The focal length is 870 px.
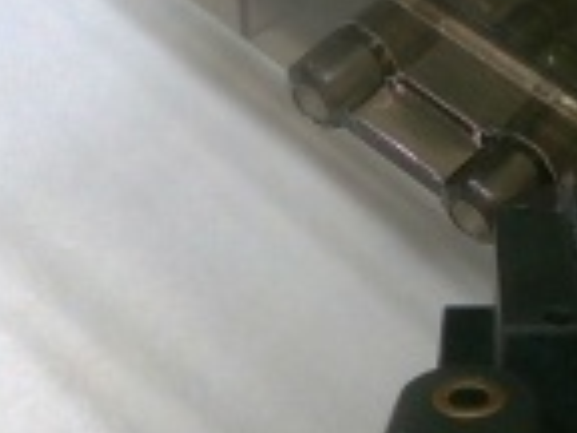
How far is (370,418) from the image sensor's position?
0.177 meters

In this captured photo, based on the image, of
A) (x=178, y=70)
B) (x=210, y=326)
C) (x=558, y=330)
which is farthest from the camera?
(x=178, y=70)

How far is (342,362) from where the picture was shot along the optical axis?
0.183m

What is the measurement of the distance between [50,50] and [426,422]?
18.4 cm

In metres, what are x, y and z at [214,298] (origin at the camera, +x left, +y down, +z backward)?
(0.014, 0.017, -0.192)

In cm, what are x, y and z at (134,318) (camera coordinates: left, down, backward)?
(3.0, 2.1, -19.0)

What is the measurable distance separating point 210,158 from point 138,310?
41 mm

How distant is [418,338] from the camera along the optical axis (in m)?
0.184

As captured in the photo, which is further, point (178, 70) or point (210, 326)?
point (178, 70)

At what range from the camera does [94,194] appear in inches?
8.13

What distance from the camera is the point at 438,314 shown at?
0.188 metres

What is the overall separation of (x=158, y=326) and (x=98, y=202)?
0.034 meters

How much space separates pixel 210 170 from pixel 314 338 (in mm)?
49

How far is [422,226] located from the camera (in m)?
0.200

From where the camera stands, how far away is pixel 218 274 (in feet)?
0.640

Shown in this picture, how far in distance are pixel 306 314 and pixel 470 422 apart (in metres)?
0.123

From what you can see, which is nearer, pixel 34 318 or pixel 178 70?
pixel 34 318

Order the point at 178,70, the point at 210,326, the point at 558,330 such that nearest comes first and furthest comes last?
1. the point at 558,330
2. the point at 210,326
3. the point at 178,70

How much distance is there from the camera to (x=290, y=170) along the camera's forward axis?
20.9 centimetres

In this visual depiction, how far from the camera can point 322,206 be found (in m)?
0.204

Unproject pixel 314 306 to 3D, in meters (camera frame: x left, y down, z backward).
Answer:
(-0.006, 0.019, -0.191)
